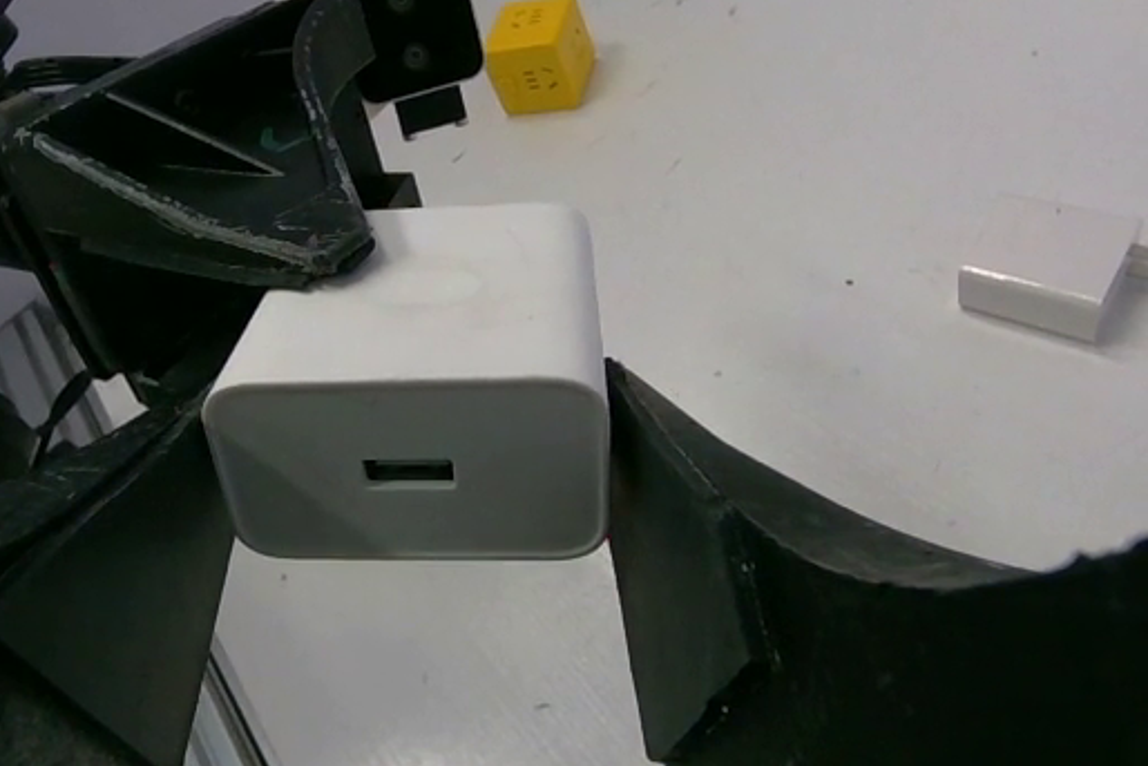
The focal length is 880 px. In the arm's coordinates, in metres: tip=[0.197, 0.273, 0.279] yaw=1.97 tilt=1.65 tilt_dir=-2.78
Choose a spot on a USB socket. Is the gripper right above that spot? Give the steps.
USB socket: pixel (409, 474)
Going straight down, the gripper lands at: (420, 388)
Gap right in the picture ≈ 0.006 m
Gap up in the picture ≈ -0.026 m
Picture right, in the arm's axes = (cos(yaw), sin(yaw)) = (cos(1.97), sin(1.97)) = (-0.389, 0.921)
Picture up, in the arm's axes = (-sin(yaw), cos(yaw)) = (-0.921, -0.389)
Move = gap right × picture right + gap up × picture up = 0.006 × (-0.389, 0.921) + (-0.026) × (-0.921, -0.389) = (0.022, 0.016) m
Target = tip + move = (0.197, 0.273) + (0.022, 0.016) = (0.219, 0.289) m
Distance to move = √(0.022² + 0.016²) = 0.027 m
Lined up (within 0.02 m)? 0.027 ≥ 0.02, so no
